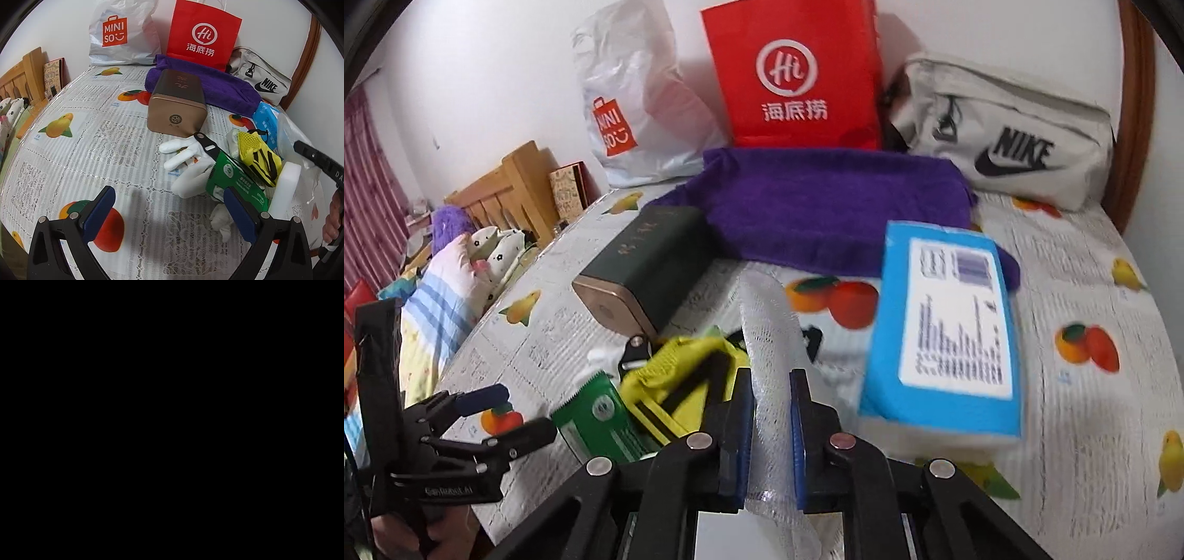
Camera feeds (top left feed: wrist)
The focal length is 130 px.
How do the grey Nike pouch at x=264, y=84 and the bronze tin box at x=178, y=103 compare, which is closer to the camera? Answer: The bronze tin box.
Distance between the yellow pouch at x=258, y=157 and the point at x=119, y=163 please Answer: 18.5 centimeters.
Of the point at x=144, y=118 and the fruit-print tablecloth at x=97, y=155, which has the smaller depth? Answer: The fruit-print tablecloth at x=97, y=155.
From the camera, how far is the yellow pouch at x=258, y=157? Answer: 15.1 centimeters.
Depth reading at the white glove at x=194, y=177? Answer: 14.5 centimeters.
